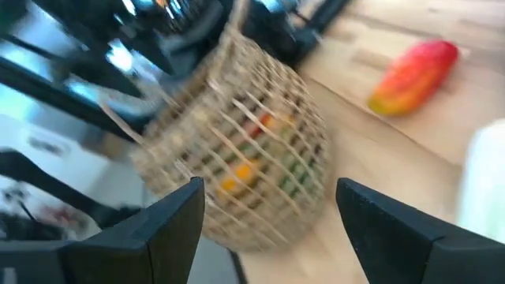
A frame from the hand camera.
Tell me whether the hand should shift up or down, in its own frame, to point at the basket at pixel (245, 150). Go down.
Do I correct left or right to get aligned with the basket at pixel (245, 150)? For the basket at pixel (245, 150), it's left.
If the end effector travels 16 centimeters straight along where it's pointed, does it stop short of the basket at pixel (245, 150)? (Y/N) Y
